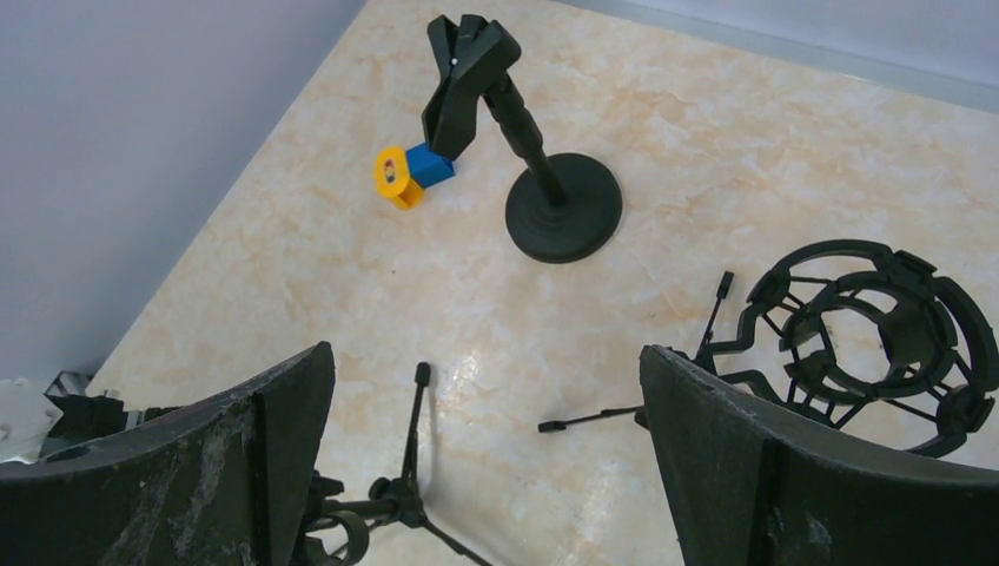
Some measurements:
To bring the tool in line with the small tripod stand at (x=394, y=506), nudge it left.
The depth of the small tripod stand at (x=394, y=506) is 0.409 m.
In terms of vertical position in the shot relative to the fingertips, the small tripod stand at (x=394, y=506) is further down.
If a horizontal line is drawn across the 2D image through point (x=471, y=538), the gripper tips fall above it.
